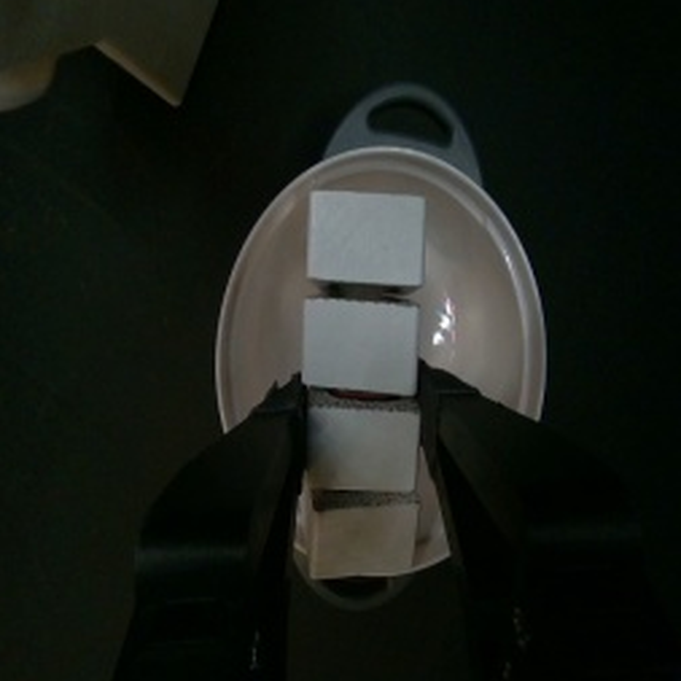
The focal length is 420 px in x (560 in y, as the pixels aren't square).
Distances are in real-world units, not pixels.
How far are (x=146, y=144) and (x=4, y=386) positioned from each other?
9.7 cm

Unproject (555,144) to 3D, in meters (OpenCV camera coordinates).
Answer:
(0.090, -0.061, 0.174)

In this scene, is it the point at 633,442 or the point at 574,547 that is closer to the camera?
the point at 574,547

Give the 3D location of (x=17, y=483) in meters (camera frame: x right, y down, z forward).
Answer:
(-0.138, 0.046, 0.180)

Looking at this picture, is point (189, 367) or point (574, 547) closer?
point (574, 547)

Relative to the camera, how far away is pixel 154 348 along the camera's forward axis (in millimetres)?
176

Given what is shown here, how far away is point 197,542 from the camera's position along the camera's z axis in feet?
0.232

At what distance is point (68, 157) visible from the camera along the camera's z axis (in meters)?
0.173

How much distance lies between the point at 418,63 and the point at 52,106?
0.151m

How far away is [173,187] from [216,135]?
2.4 centimetres

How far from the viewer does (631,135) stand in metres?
0.174

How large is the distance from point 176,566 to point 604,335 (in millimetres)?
182

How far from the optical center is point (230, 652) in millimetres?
66

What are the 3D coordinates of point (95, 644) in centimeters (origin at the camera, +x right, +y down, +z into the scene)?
(-11.1, 10.3, 18.9)

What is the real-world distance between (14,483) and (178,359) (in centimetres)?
8.2

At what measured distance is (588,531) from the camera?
2.79 inches

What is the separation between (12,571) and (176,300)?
0.117m

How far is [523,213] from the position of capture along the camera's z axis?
0.177m

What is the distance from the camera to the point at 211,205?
0.574 ft

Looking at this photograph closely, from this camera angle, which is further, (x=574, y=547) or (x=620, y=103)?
(x=620, y=103)

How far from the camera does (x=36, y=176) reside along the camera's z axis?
173 mm
